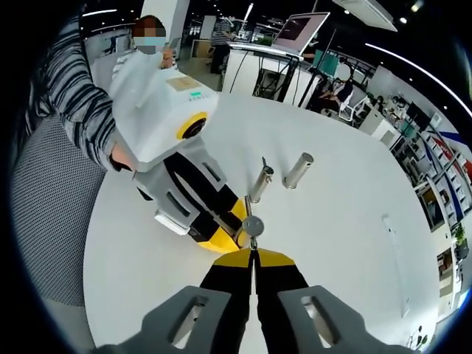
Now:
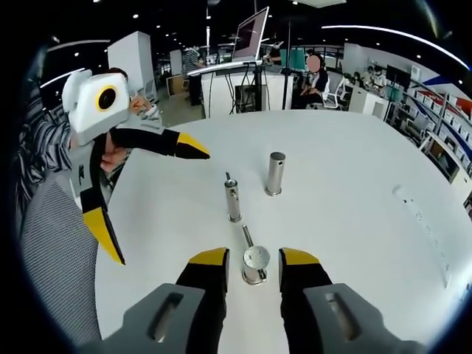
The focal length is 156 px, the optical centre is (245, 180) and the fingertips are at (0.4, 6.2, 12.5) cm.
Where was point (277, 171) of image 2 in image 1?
[302, 170]
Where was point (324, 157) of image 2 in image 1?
[334, 168]
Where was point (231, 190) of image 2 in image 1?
[267, 176]
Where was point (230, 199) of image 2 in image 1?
[261, 183]
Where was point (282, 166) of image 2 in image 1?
[308, 167]
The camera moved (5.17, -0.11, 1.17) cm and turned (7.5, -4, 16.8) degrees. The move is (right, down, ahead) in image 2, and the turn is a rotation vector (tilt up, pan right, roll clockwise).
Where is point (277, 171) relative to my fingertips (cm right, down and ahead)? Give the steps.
In image 1: (302, 170)
Lens distortion: small
With the camera's turn undone = (302, 170) rotated by (-7.5, 4, -16.8) degrees = (312, 172)
Disparity in x = 312 − 277 = 35 px
Pixels from centre = 312 − 245 = 67 px
Depth = (focal length × move right − pixels from centre × move ahead) ÷ disparity = (156 × 5.17 − 67 × 1.17) ÷ 35 = (806.52 − 78.39) ÷ 35 = 728.13 ÷ 35 = 20.8 cm
Right of the camera = (x − centre x) × depth ÷ focal length = (277 − 245) × 20.8 ÷ 156 = 4.3 cm
Down from the camera = (y − centre y) × depth ÷ focal length = (171 − 180) × 20.8 ÷ 156 = -1.2 cm
From the fingertips = (right, down, depth) − fingertips = (4.3, -1.2, 20.8) − (0.4, 6.2, 12.5) = (3.9, -7.4, 8.3) cm
Would the fingertips close on that exact spot? no
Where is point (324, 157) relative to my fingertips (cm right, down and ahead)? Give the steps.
In image 1: (334, 168)
Lens distortion: too large to triangulate
Estimated depth ≈ 30.3 cm
Right of the camera ≈ 16.9 cm
Down from the camera ≈ -5.0 cm
From the fingertips = (right, down, depth) − fingertips = (16.9, -5.0, 30.3) − (0.4, 6.2, 12.5) = (16.5, -11.2, 17.8) cm
Would the fingertips close on that exact spot? no
